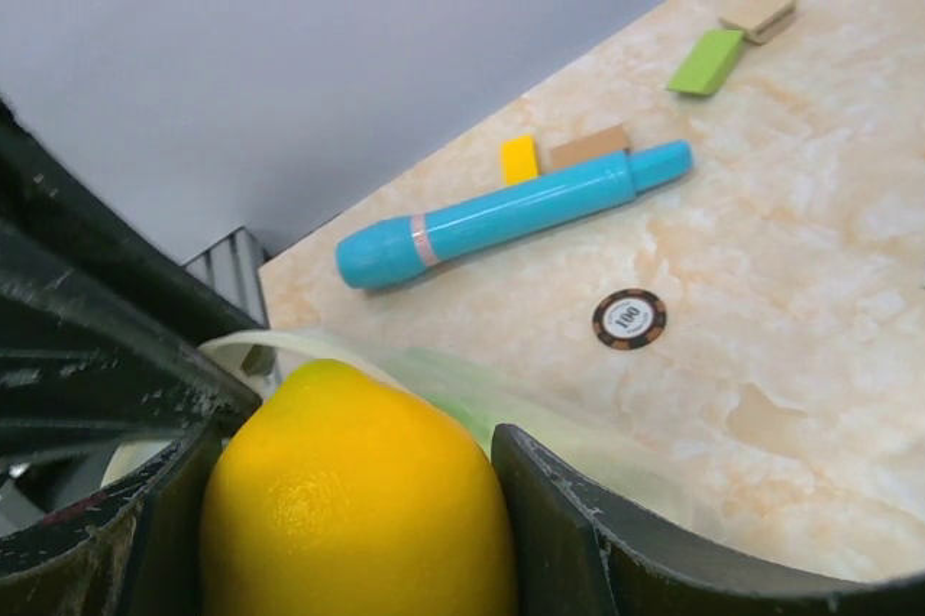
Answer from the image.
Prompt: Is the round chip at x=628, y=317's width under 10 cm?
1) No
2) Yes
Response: 2) Yes

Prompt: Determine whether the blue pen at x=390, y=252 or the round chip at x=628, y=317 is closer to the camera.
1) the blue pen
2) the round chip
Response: 2) the round chip

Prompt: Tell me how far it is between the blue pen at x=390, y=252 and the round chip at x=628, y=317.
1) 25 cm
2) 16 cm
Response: 2) 16 cm

